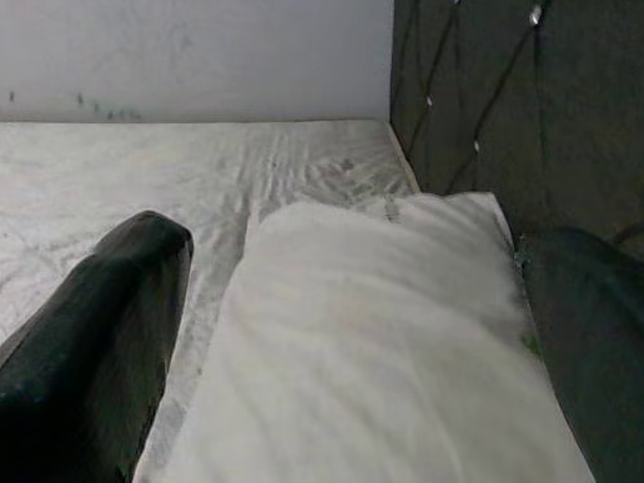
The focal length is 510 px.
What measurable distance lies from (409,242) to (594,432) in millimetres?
399

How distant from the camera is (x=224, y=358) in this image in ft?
1.314

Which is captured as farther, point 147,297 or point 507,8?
point 507,8

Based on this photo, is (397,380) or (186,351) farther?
(186,351)

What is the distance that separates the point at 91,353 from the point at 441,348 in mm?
311

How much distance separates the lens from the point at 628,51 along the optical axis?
0.341 metres

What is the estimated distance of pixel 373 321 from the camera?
38.2 cm

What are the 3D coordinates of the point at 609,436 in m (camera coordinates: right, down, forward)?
(0.043, 0.029, 0.078)

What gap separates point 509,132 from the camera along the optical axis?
538 millimetres

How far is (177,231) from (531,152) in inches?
18.40

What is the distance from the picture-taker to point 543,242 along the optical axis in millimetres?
96

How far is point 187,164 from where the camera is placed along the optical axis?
1072 millimetres

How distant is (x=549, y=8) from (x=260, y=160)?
72.2 cm

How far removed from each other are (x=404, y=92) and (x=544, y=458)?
2.960ft

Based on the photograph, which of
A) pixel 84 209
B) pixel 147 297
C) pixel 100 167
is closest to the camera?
pixel 147 297

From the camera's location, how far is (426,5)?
2.838ft

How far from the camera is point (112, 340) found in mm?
65

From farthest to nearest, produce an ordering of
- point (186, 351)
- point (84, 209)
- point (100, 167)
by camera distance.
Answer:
point (100, 167)
point (84, 209)
point (186, 351)

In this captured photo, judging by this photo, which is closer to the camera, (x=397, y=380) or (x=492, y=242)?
(x=397, y=380)

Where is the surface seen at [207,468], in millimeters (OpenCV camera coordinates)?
(-64, 127, 290)

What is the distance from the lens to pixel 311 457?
29.7 cm

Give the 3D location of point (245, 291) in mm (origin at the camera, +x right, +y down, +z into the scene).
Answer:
(-73, 47, 482)

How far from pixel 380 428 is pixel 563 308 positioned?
23.4 cm
